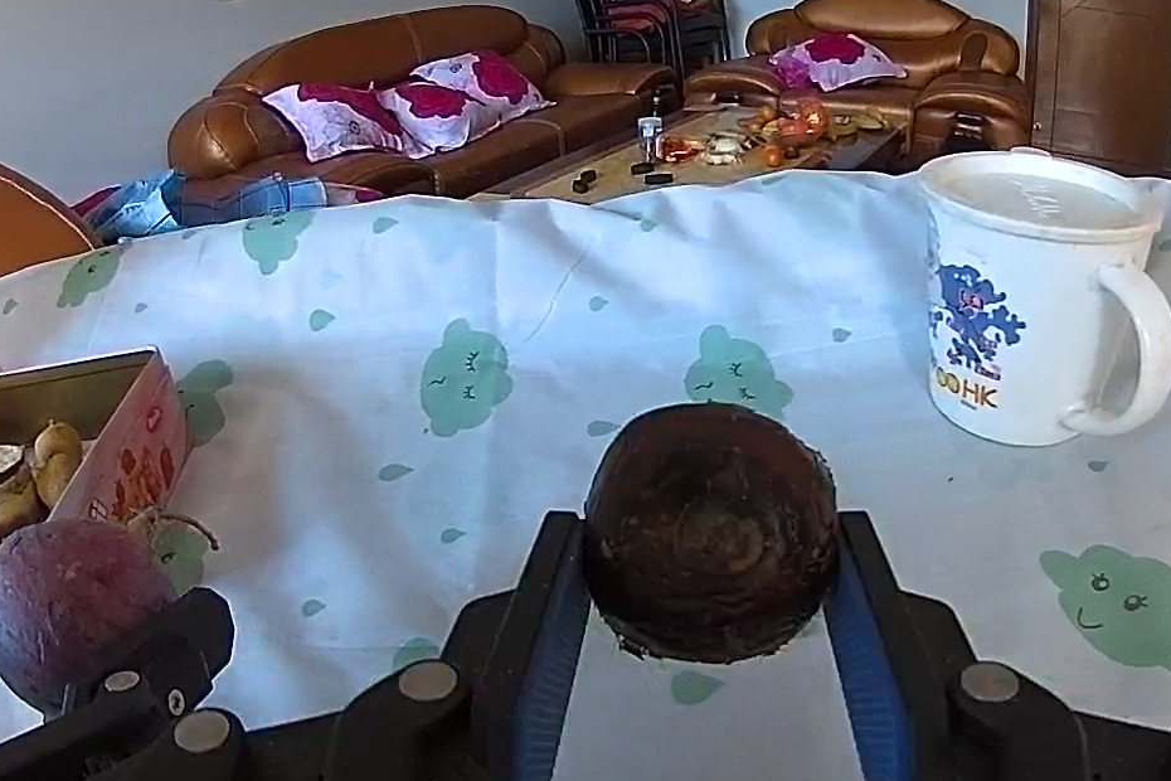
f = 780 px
Estimate how far from the lens the purple fruit @ [72, 595] is. Give it in centimetres. Return JSON.
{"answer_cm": 10.7}
Estimate how far from the lens the dark brown round fruit @ [708, 509] is. Give it in centimetres. Return JSON.
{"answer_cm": 10.9}
Does the dark brown round fruit @ [708, 509] measure less than 6 cm from side to side? Return JSON.
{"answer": true}
How far is the purple fruit @ [72, 595] from the dark brown round fruit @ [708, 509]? Give it in centimetres. Return JSON.
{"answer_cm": 12.5}
